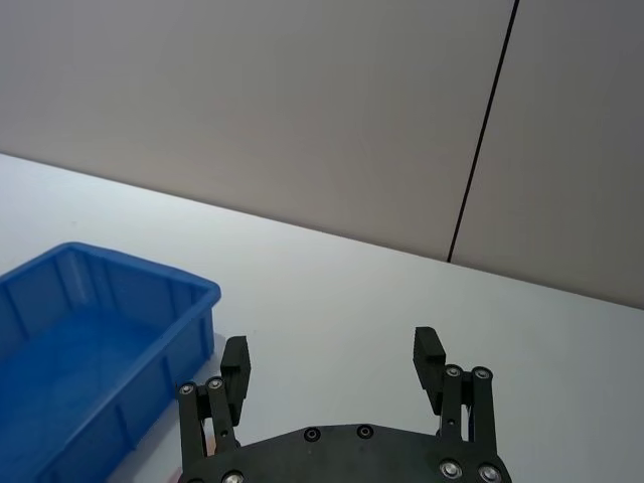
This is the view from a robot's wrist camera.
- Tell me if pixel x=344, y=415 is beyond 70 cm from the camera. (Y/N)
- N
